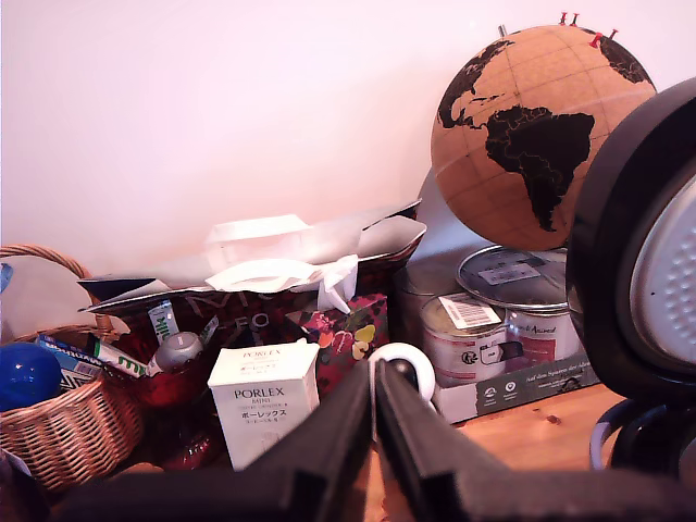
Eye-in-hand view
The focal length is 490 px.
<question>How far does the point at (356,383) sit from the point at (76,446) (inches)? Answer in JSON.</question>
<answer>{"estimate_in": 18.4}</answer>
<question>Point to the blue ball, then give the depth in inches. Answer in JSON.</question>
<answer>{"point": [27, 373], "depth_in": 18.1}</answer>
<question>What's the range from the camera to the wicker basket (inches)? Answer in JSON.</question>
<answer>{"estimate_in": 18.3}</answer>
